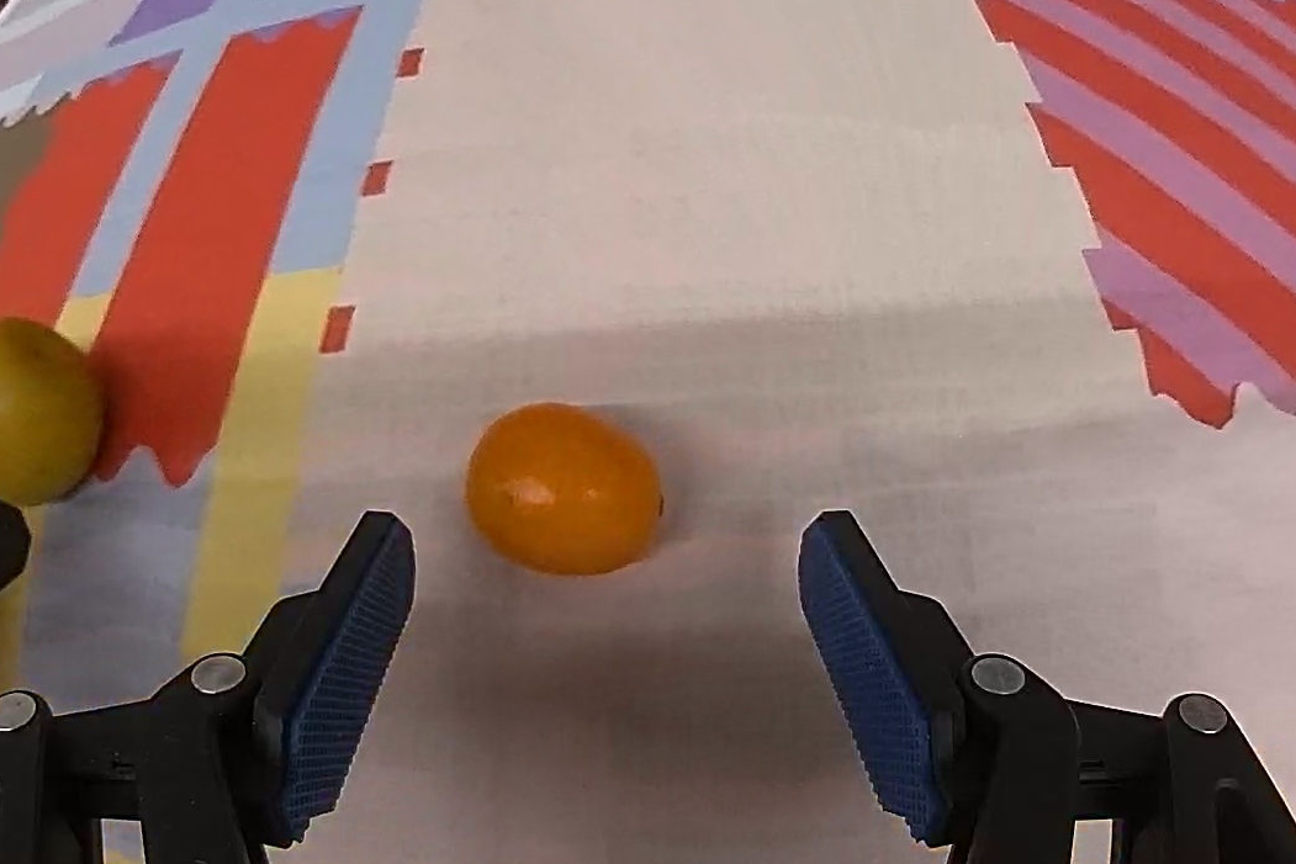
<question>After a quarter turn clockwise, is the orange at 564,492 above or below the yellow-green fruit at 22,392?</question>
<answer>below</answer>
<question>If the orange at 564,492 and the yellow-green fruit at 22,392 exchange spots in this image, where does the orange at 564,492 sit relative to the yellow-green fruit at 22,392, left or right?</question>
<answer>left</answer>
